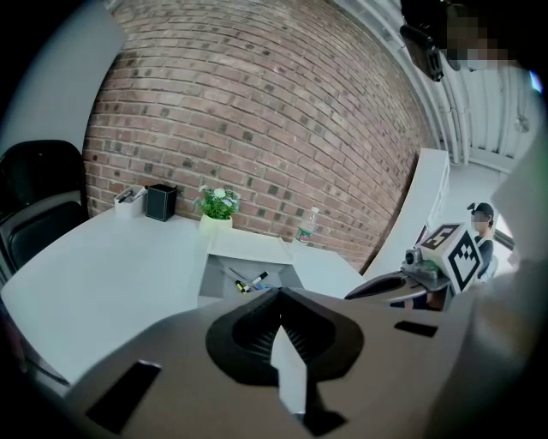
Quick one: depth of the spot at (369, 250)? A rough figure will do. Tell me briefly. Estimated at 105 cm.
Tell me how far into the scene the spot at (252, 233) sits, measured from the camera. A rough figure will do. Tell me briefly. 44 cm.
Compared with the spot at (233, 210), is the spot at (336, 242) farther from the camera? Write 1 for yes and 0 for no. 1
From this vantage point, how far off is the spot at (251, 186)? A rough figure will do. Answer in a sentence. That's 55 cm.
